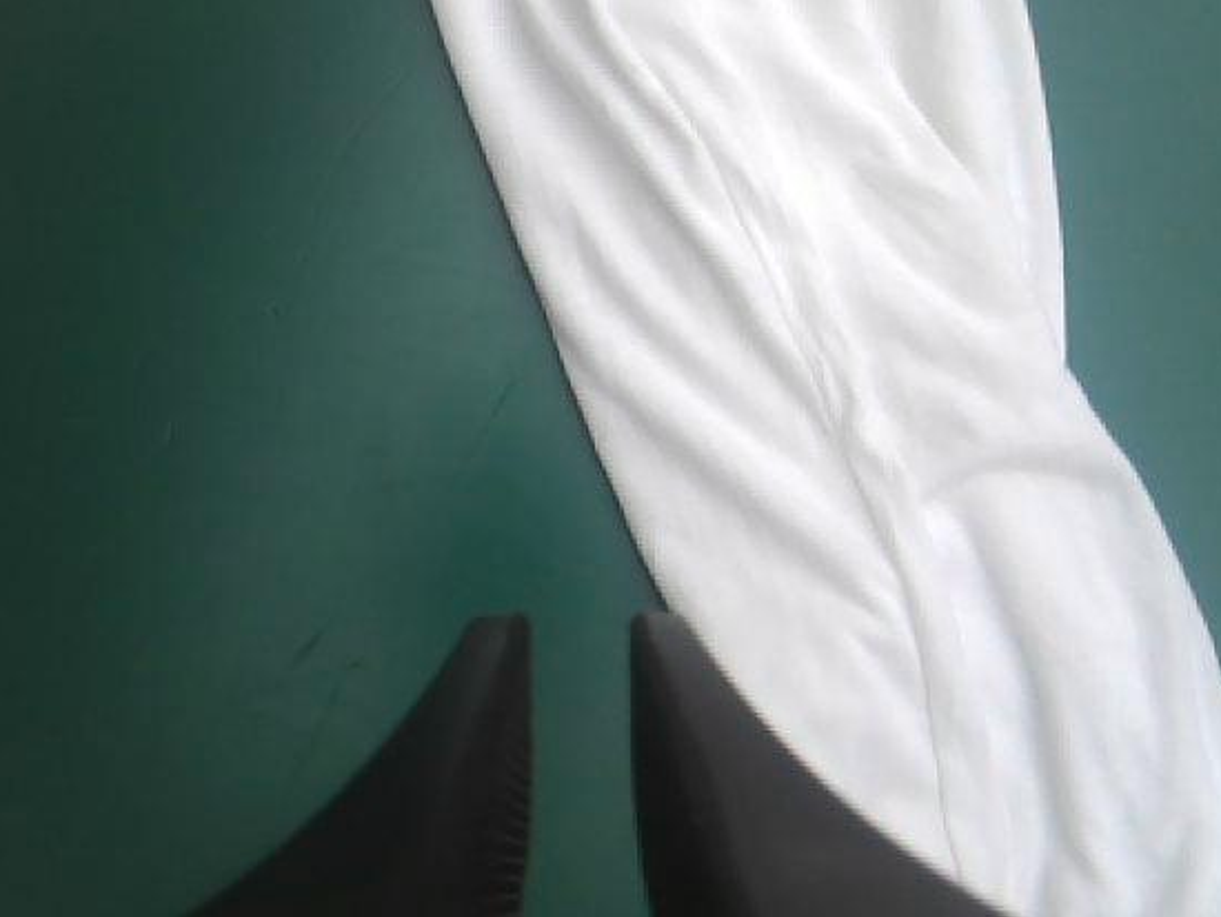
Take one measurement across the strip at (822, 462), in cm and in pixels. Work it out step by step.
Physical size ~ 13.2 cm
Opposite edges: (628, 525), (1076, 380)
Size in pixels = sqrt((1076 - 628)**2 + (525 - 380)**2) = 471 px
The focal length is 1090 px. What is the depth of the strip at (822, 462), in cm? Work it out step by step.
Distance = focal length * physical size / size in pixels = 1090 * 13.2 / 471 = 30.5 cm
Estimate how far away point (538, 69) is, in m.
0.303
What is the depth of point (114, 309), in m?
0.294
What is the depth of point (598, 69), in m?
0.306
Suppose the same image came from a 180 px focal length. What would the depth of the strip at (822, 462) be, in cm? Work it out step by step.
Distance = focal length * physical size / size in pixels = 180 * 13.2 / 471 = 5.0 cm
